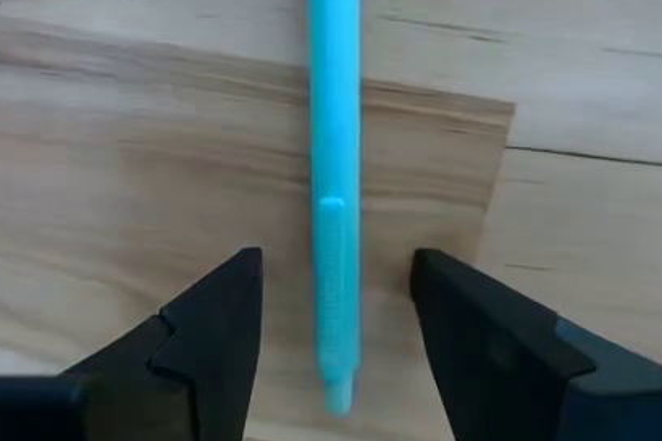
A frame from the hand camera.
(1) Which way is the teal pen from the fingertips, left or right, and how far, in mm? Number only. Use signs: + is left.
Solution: 6
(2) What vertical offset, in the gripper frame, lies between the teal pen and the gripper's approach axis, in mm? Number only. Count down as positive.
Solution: -35
